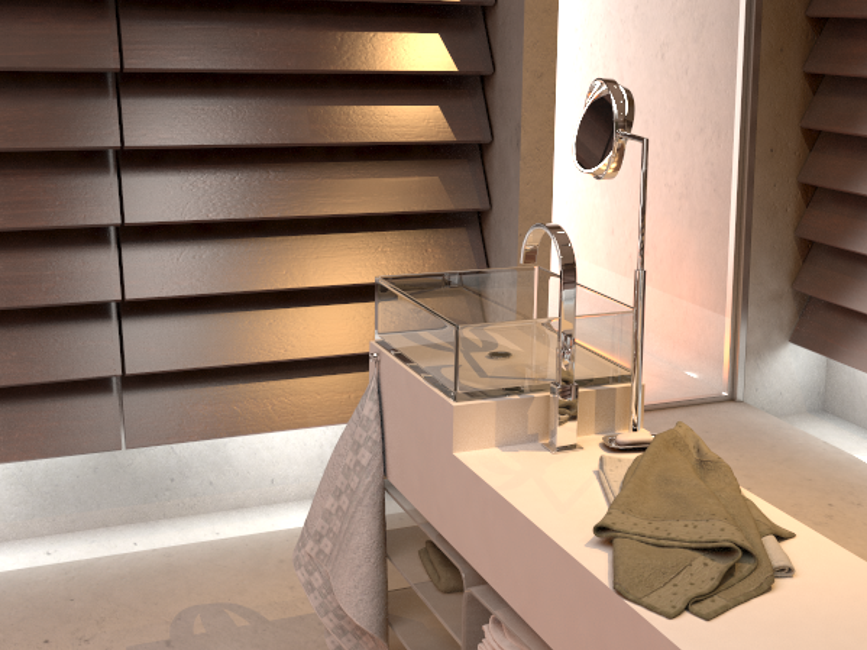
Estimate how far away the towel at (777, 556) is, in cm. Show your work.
Opposite edges: (596, 474), (789, 558)
Actual span ~ 29.6 cm
Span in the image = sqrt((789 - 596)**2 + (558 - 474)**2) = 210 px
Focal length ~ 1280 px
Depth = focal length * actual span / span in the image = 1280 * 29.6 / 210 = 180.4 cm
